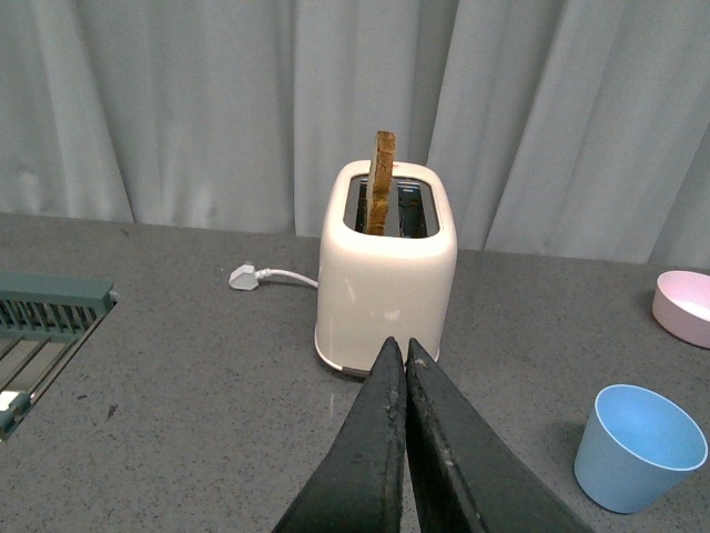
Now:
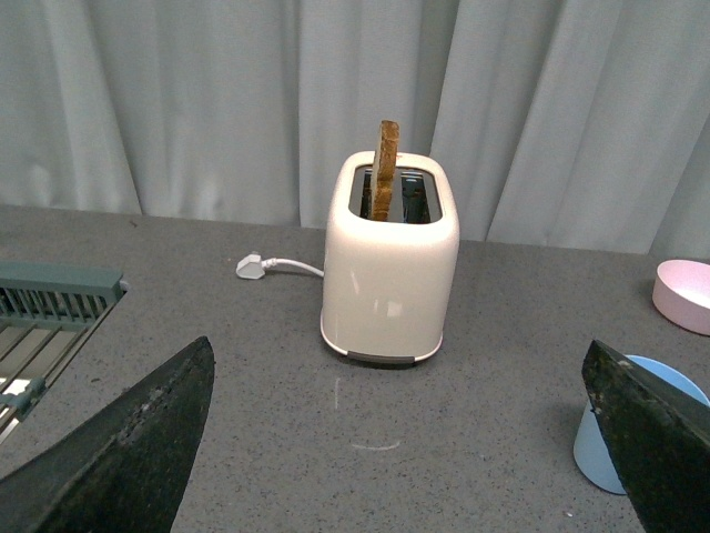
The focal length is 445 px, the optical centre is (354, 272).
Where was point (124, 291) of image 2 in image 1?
[114, 302]
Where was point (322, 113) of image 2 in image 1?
[317, 121]
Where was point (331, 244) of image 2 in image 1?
[325, 258]
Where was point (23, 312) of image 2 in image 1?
[10, 323]
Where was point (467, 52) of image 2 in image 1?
[465, 60]
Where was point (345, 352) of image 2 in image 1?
[340, 368]
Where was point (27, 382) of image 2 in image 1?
[13, 396]
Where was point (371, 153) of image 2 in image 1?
[366, 163]
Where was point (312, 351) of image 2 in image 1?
[306, 366]
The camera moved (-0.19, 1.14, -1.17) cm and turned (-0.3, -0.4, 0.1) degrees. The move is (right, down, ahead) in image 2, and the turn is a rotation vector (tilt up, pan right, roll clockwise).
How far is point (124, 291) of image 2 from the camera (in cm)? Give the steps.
Match in image 1: (114, 302)
Lens distortion: small
With the camera's turn undone = (114, 302) rotated by (0.3, 0.4, -0.1) degrees = (118, 300)
Shift in y = 300 - 291 = 9 px, too small to triangulate
Depth by eye ~ 59.0 cm
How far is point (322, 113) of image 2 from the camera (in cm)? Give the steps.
Match in image 1: (317, 121)
Lens distortion: small
With the camera's turn undone = (317, 121) rotated by (0.3, 0.4, -0.1) degrees = (320, 119)
Shift in y = 119 - 113 = 6 px, too small to triangulate
Depth by eye ~ 63.1 cm
